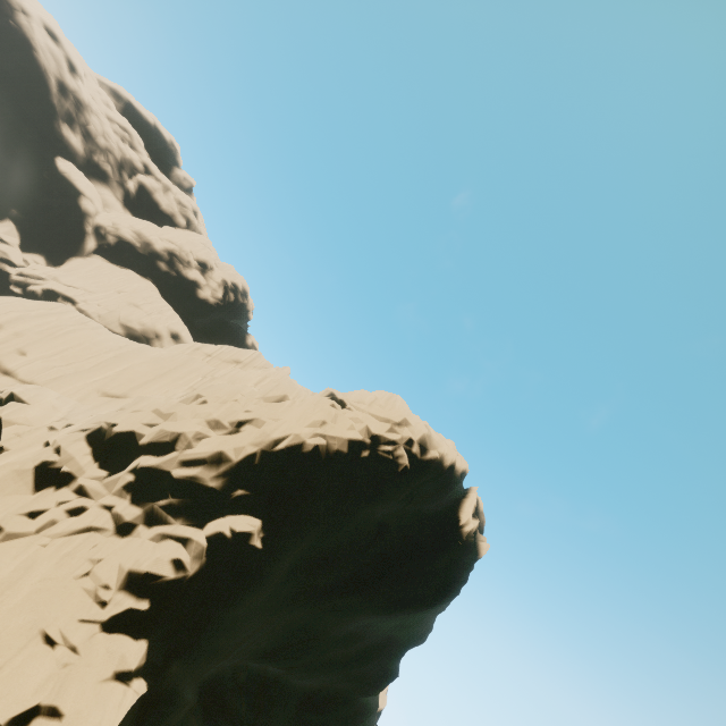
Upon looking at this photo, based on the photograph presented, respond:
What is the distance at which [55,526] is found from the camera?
579 inches

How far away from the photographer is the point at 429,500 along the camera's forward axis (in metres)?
22.1

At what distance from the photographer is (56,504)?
1537cm

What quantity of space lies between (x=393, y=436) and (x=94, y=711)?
14373 mm

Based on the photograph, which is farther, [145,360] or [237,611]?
[145,360]

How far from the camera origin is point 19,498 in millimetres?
15047

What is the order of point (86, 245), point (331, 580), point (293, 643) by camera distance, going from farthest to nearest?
point (86, 245) → point (293, 643) → point (331, 580)

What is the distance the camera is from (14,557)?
1312 cm

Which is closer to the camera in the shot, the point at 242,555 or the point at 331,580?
the point at 242,555

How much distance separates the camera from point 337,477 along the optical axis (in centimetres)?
1739

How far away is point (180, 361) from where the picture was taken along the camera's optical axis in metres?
33.8

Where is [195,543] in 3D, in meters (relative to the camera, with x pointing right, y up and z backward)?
(-6.55, -7.09, -14.22)

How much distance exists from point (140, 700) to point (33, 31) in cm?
11152

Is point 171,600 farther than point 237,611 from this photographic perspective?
No

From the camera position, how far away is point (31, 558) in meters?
13.3

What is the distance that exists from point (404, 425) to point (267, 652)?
14.1 m

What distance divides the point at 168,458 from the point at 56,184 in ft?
292

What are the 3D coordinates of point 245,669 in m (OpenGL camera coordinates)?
(-6.38, -16.67, -19.72)

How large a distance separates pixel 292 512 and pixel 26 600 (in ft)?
29.1

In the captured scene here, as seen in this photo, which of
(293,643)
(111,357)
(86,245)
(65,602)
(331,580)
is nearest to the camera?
(65,602)

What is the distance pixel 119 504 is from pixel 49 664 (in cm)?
555

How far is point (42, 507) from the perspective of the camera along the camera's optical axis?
1507 centimetres

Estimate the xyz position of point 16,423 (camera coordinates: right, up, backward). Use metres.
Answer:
(-16.80, -2.94, -17.59)
